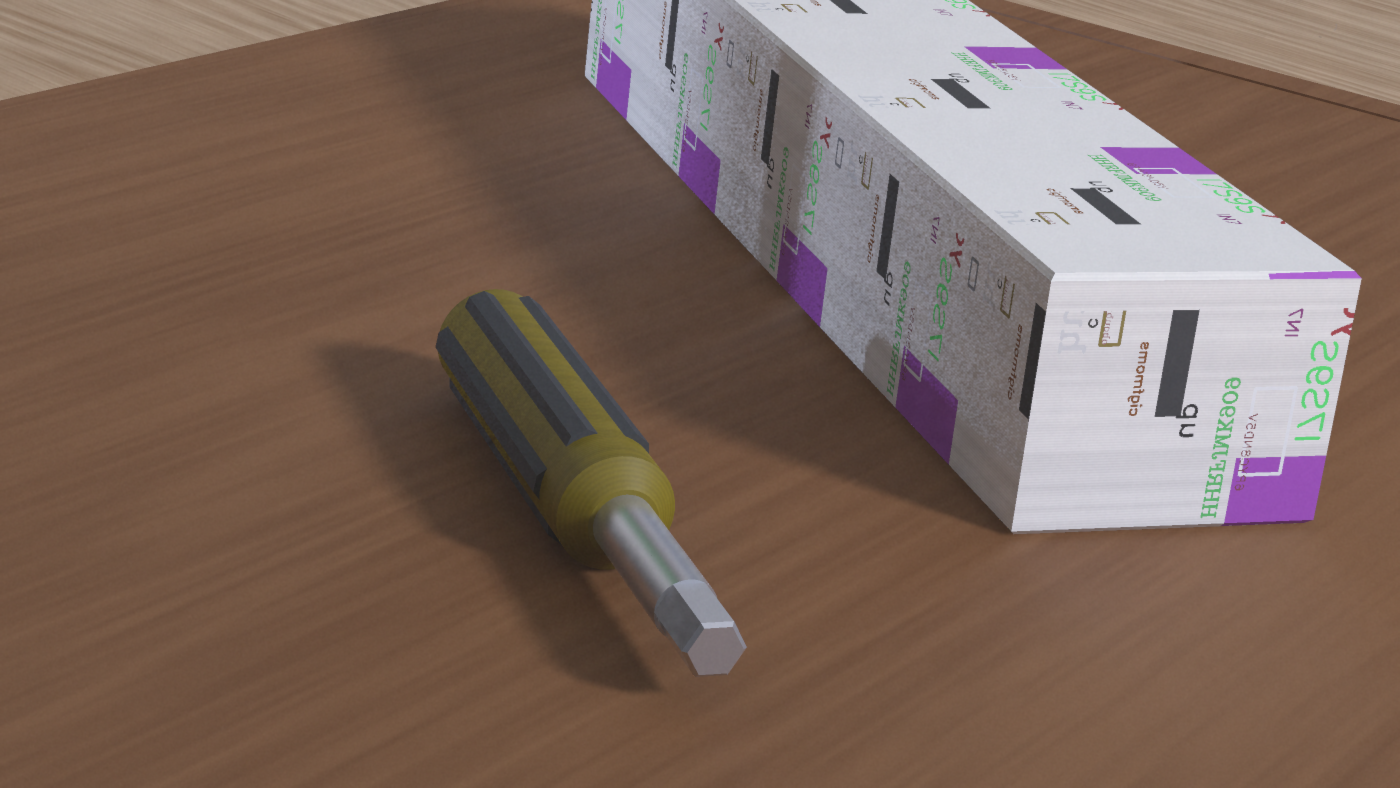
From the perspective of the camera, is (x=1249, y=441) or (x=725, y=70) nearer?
(x=1249, y=441)

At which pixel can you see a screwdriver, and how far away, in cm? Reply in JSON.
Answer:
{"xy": [581, 465], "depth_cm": 35.5}

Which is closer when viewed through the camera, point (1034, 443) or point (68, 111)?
point (1034, 443)

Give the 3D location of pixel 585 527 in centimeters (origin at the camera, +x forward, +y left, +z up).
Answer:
(35.3, 1.3, -1.6)

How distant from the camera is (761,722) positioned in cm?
32.9

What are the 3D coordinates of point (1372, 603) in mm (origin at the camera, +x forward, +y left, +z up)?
(376, -84, -26)

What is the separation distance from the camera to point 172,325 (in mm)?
420

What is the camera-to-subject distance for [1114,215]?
0.40 m

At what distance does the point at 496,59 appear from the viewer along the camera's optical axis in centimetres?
56.4

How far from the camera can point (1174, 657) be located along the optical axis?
1.166 ft

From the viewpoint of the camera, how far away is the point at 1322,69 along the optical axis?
1515 mm

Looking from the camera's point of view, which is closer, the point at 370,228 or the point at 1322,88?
the point at 370,228

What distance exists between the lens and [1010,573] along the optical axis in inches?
14.68

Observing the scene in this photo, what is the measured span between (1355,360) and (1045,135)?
2.69 inches

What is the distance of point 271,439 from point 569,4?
9.37 inches

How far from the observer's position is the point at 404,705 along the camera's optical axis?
1.063ft

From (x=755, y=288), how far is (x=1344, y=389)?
0.09 m
